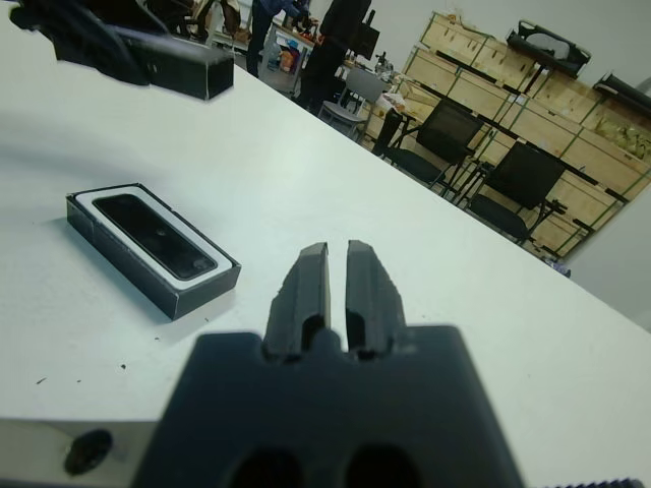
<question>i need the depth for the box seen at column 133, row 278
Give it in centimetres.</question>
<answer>It's 17.8 centimetres away.</answer>
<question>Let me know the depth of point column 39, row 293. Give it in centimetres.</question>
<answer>It's about 15.4 centimetres away.</answer>
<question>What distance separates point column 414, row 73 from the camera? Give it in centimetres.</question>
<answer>The depth is 311.9 centimetres.</answer>
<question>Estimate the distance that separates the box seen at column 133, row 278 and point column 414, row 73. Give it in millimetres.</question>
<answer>My estimate is 3652 millimetres.</answer>
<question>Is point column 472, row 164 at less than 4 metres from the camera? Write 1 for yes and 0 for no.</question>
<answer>1</answer>
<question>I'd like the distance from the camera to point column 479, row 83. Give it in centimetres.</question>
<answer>Roughly 282.1 centimetres.</answer>
